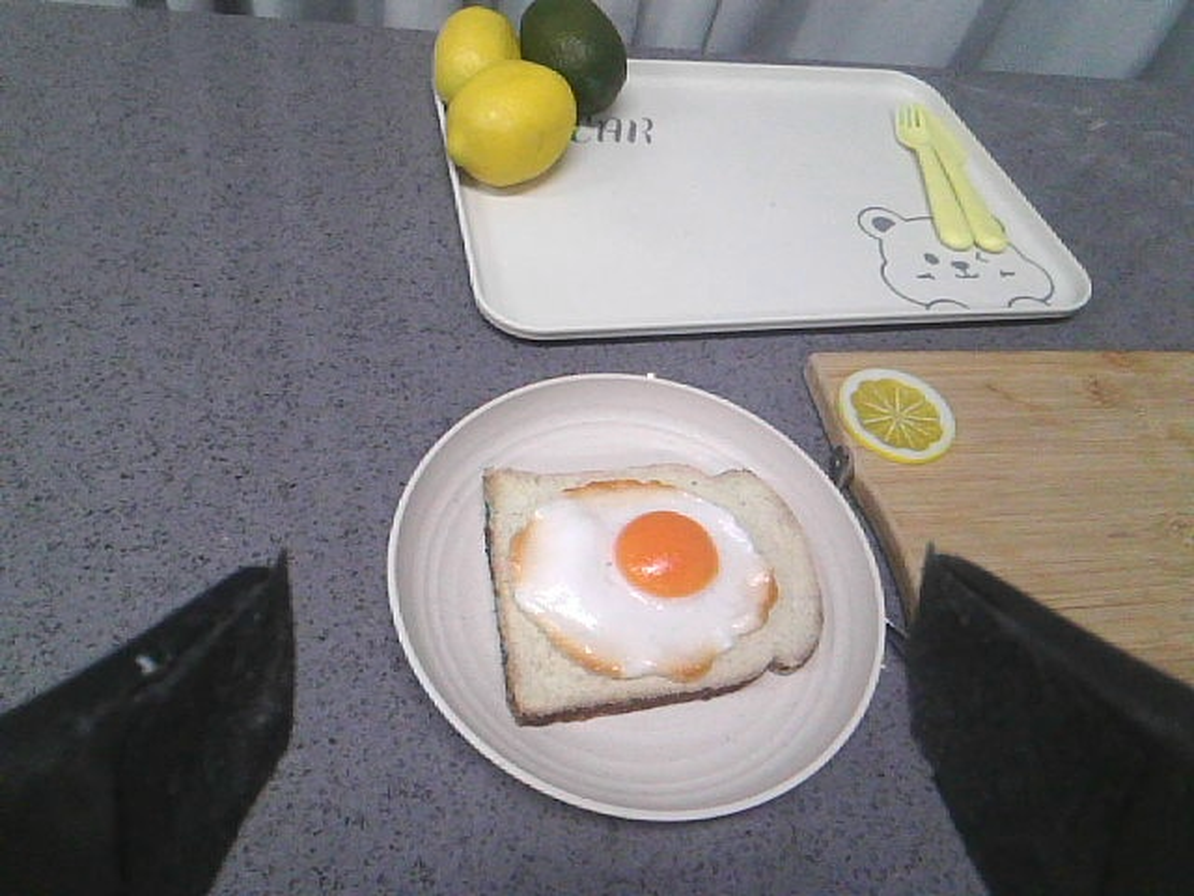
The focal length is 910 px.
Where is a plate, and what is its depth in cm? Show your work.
Position in the image: (691, 760)
Edge pixels: (409, 484), (863, 711)
Size in pixels = √((863 − 409)² + (711 − 484)²) = 508 px
True size ≈ 19.5 cm
Depth = focal length × true size / size in pixels = 910 × 19.5 / 508 = 34.9 cm
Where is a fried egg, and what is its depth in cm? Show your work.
Position in the image: (640, 577)
Edge pixels: (569, 491), (712, 664)
Size in pixels = √((712 − 569)² + (664 − 491)²) = 224 px
True size ≈ 8.9 cm
Depth = focal length × true size / size in pixels = 910 × 8.9 / 224 = 36.2 cm
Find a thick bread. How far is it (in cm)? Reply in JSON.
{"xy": [549, 689], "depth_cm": 33.3}
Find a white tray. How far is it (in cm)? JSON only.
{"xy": [735, 196], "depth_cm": 58.1}
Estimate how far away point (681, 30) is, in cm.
70.0
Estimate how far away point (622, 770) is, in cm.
33.2
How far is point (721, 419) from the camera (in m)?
0.426
